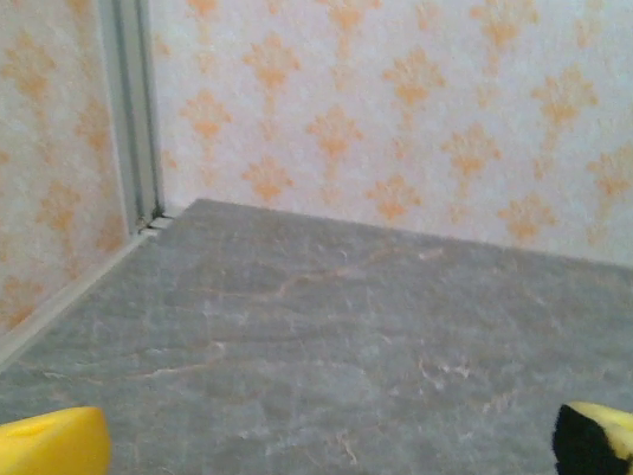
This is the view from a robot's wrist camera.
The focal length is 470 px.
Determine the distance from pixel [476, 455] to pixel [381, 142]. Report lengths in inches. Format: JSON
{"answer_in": 12.6}
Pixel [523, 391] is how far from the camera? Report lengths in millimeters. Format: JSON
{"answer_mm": 312}
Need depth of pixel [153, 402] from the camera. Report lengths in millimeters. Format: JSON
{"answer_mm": 282}
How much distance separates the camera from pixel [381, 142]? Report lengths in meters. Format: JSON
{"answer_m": 0.490}
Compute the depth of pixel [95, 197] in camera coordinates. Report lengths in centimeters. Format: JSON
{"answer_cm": 49.0}
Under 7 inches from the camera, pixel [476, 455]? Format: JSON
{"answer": false}
